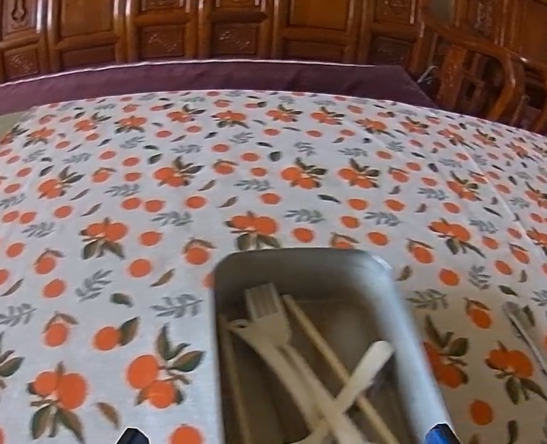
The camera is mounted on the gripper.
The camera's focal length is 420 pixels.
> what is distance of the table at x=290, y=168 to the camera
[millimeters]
477
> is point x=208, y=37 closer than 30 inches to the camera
no
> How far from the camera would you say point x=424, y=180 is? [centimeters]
49.3
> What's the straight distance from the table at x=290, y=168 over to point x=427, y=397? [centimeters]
31.7
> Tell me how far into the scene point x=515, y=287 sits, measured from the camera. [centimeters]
35.9
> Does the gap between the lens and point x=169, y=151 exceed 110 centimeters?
no
